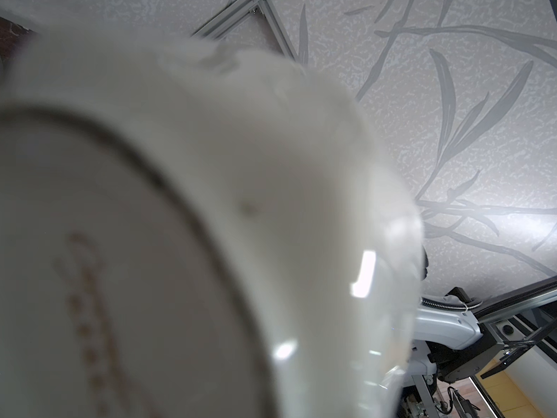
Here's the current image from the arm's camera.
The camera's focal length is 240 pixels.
[INFO] the spot at pixel (388, 82) observed depth: 627 mm
[INFO] distance from camera to the spot at pixel (353, 405): 60 mm
[INFO] the spot at pixel (329, 327) z distance from camera: 147 mm
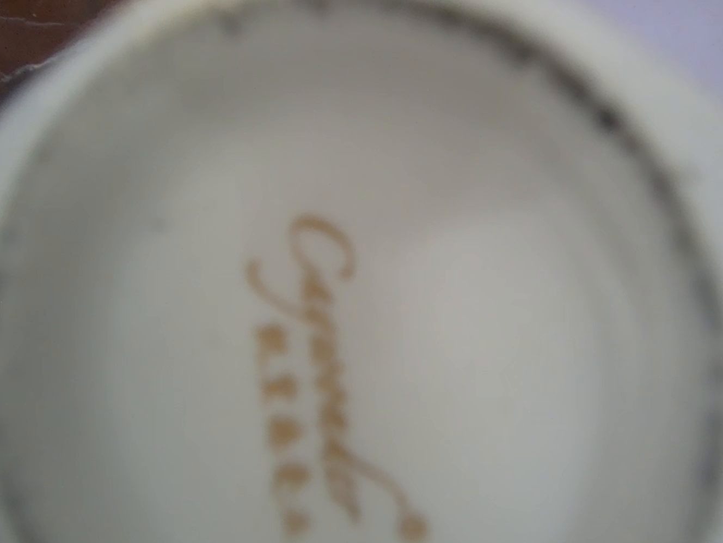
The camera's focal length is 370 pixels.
[INFO] the spot at pixel (606, 19) observed depth: 117 mm
[INFO] distance from camera to the spot at pixel (338, 519): 71 mm
[INFO] the spot at pixel (669, 42) z distance from camera: 115 mm
